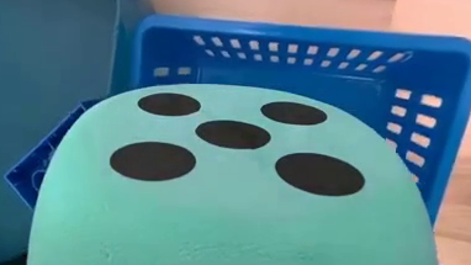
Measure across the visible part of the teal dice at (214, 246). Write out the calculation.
Real size ≈ 7.7 cm
Opposite edges: (30, 246), (433, 246)
Size in pixels = 433 - 30 = 403 px
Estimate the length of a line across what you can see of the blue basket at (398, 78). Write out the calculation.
Real size ≈ 11.2 cm
Opposite edges: (139, 28), (463, 134)
Size in pixels = √((463 - 139)² + (134 - 28)²) = 341 px
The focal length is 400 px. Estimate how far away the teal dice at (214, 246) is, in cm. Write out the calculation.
Distance from the camera = focal length × real size / size in pixels = 400 × 7.7 / 403 = 7.6 cm
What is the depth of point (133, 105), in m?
0.10
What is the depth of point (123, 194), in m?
0.07
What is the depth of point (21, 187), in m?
0.22
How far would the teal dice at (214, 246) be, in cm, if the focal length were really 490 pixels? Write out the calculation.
Distance from the camera = focal length × real size / size in pixels = 490 × 7.7 / 403 = 9.4 cm
